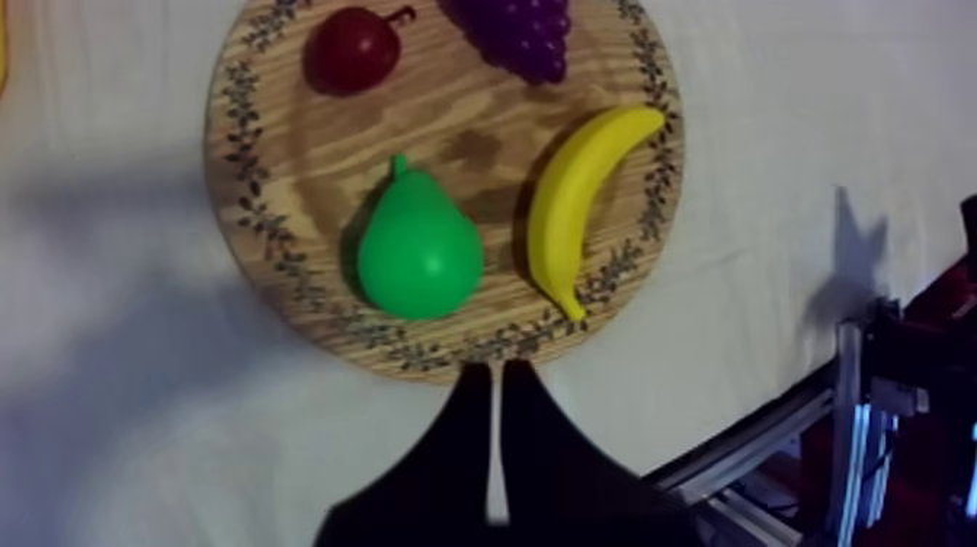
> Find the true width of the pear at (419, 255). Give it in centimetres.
roughly 6.8 centimetres
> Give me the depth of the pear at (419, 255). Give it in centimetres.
roughly 30.0 centimetres
